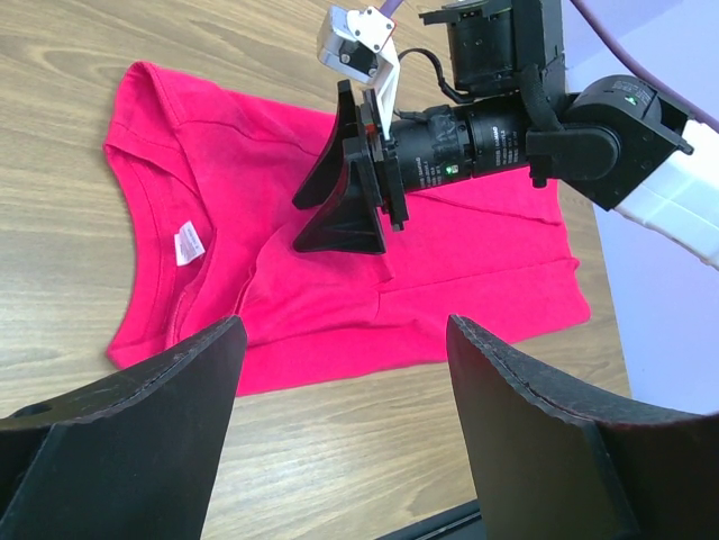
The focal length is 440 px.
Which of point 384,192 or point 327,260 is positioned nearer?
point 384,192

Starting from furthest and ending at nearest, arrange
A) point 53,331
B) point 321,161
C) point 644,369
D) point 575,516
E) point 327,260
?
point 644,369 > point 327,260 > point 321,161 > point 53,331 > point 575,516

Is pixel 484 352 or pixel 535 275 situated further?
pixel 535 275

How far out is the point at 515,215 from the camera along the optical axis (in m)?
0.633

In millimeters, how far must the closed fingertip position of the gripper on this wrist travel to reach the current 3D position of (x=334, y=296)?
252

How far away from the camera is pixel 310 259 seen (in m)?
0.397

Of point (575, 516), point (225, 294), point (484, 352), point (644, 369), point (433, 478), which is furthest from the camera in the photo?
point (644, 369)

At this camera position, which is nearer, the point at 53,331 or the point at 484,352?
the point at 484,352

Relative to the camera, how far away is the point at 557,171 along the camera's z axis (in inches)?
11.10

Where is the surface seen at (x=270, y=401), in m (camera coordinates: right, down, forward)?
(-0.076, 0.102, 0.360)

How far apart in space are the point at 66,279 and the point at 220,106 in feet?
0.583

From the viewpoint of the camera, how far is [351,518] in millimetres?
382

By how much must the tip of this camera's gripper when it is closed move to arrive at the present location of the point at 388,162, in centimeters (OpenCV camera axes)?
(2.4, -9.5, 15.4)

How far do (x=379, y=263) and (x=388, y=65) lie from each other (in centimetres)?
20.9

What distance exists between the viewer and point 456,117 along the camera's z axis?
1.026 feet

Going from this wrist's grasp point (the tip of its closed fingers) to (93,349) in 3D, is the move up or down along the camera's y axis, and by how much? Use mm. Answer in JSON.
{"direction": "down", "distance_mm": 32}

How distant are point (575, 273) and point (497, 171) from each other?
18.45 inches

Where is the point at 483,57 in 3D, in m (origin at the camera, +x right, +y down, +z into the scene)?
(0.079, -0.142, 0.284)

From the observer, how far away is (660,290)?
751mm

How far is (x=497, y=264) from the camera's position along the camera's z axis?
0.586 meters

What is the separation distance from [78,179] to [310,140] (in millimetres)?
205

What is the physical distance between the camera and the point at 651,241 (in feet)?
2.503

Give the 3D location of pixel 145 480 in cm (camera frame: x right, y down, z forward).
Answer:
(-4.2, 3.9, 8.4)

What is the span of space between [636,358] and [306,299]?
67.7 cm

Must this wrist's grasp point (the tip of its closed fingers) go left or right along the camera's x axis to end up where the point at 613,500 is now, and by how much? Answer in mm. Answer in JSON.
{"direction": "right", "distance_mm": 39}

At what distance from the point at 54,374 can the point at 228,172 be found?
194mm

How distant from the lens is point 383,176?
314mm
